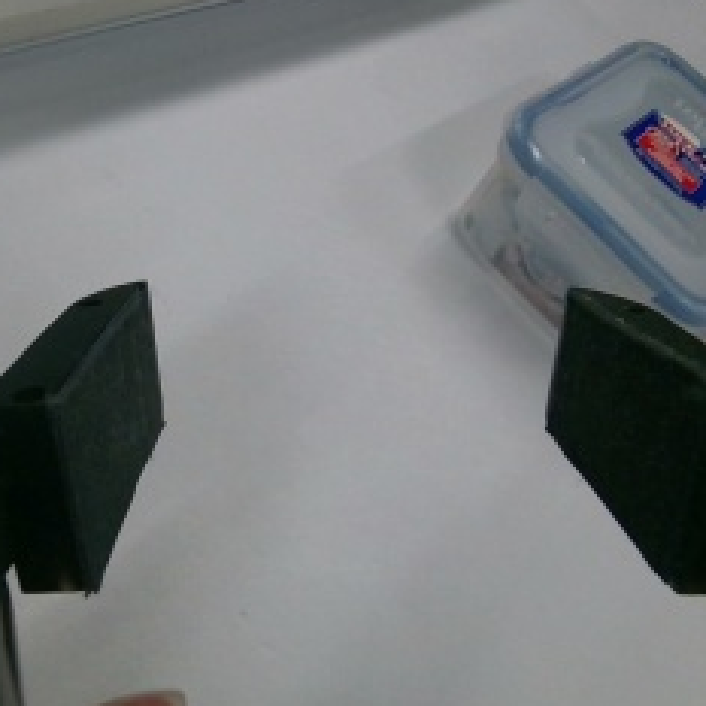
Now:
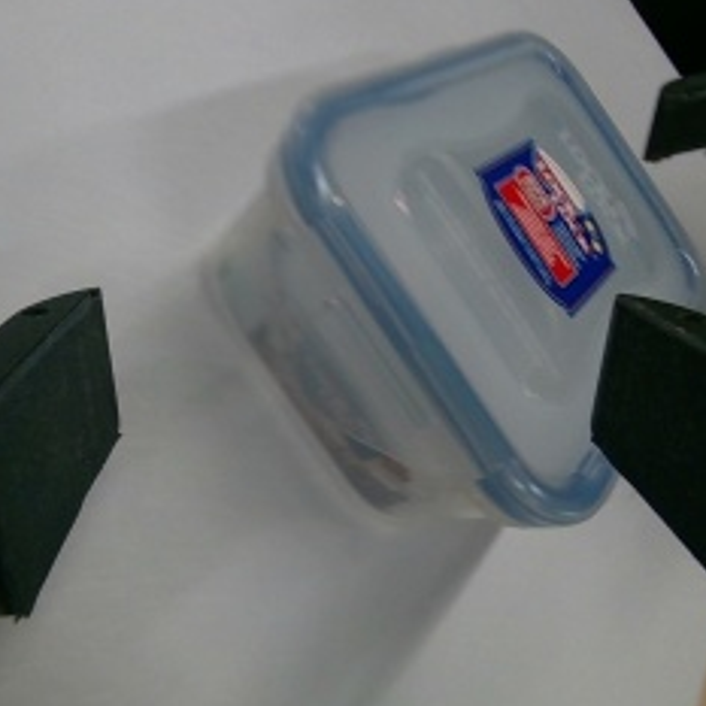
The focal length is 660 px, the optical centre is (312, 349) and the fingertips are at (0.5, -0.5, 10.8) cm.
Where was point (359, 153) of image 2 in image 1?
[551, 134]
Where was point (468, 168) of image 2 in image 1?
[615, 133]
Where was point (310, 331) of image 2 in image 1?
[537, 238]
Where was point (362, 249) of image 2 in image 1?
[566, 183]
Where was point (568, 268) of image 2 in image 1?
[693, 182]
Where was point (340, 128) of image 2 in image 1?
[538, 122]
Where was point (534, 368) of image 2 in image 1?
[680, 238]
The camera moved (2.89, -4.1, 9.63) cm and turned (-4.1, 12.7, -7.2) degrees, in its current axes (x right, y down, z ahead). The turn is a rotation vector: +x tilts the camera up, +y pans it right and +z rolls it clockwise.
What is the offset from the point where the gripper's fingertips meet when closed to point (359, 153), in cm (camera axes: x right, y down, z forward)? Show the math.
Match in image 1: (551, 134)
Lens distortion: small
With the camera's turn undone = (551, 134) rotated by (4.1, -12.7, 7.2) degrees = (426, 116)
Disparity in x = 426 - 359 = 67 px
Pixels from centre = 426 - 312 = 114 px
Depth = (focal length * move right - pixels from centre * move ahead) / disparity = (660 * 2.89 - 114 * 9.63) / 67 = (1907.4 - 1097.82) / 67 = 809.58 / 67 = 12.1 cm
Right of the camera = (x - centre x) * depth / focal length = (359 - 312) * 12.1 / 660 = 0.9 cm
Down from the camera = (y - centre y) * depth / focal length = (153 - 349) * 12.1 / 660 = -3.6 cm
Offset = (right, down, depth) - fingertips = (0.9, -3.6, 12.1) - (0.5, -0.5, 10.8) = (0.4, -3.1, 1.3) cm
Is that point where the fingertips would close? no
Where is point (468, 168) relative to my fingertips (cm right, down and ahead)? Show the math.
Match in image 1: (615, 133)
Lens distortion: small
With the camera's turn undone = (615, 133) rotated by (4.1, -12.7, 7.2) degrees = (482, 127)
Disparity in y = 127 - 168 = -41 px
Pixels from centre = 127 - 349 = -222 px
Depth = (focal length * move down - pixels from centre * move ahead) / disparity = (660 * (-4.1) - (-222) * 9.63) / (-41) = (-2706 - (-2137.86)) / (-41) = -568.14 / (-41) = 13.9 cm
Right of the camera = (x - centre x) * depth / focal length = (468 - 312) * 13.9 / 660 = 3.3 cm
Down from the camera = (y - centre y) * depth / focal length = (168 - 349) * 13.9 / 660 = -3.8 cm
Offset = (right, down, depth) - fingertips = (3.3, -3.8, 13.9) - (0.5, -0.5, 10.8) = (2.8, -3.3, 3.1) cm
Is that point where the fingertips would close? no
